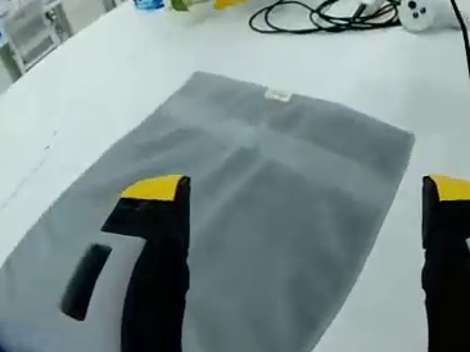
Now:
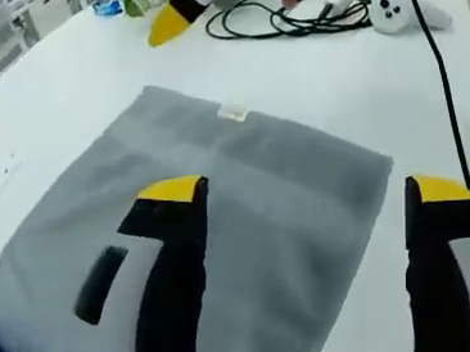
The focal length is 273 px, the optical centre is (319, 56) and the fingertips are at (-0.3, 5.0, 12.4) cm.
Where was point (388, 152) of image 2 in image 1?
[411, 129]
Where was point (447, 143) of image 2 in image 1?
out of view
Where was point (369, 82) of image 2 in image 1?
[397, 73]
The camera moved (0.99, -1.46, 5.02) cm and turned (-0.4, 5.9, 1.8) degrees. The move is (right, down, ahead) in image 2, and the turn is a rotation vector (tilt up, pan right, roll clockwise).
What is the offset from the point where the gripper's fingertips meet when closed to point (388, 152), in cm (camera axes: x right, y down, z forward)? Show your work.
Same point in image 1: (411, 129)
Lens distortion: small
With the camera's turn undone = (411, 129) rotated by (0.4, -5.9, -1.8) degrees = (383, 122)
Disparity in y = 122 − 152 = -30 px
Pixels from centre = 122 − 56 = 66 px
Depth = (focal length × move down − pixels from centre × move ahead) / disparity = (273 × (-1.46) − 66 × 5.02) / (-30) = (-398.58 − 331.32) / (-30) = -729.9 / (-30) = 24.3 cm
Right of the camera ≈ 6.6 cm
Down from the camera ≈ 9.2 cm
From the fingertips = (right, down, depth) − fingertips = (6.6, 9.2, 24.3) − (-0.3, 5.0, 12.4) = (6.9, 4.2, 11.9) cm
If I closed now, would that point be between the fingertips? no
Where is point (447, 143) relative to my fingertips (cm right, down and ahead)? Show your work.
Same point in image 1: out of view, so can't triangulate
Estimated depth ≈ 24.2 cm
Right of the camera ≈ 12.8 cm
Down from the camera ≈ 8.7 cm
From the fingertips = (right, down, depth) − fingertips = (12.8, 8.7, 24.2) − (-0.3, 5.0, 12.4) = (13.1, 3.7, 11.8) cm
If I closed now, would that point be between the fingertips? no
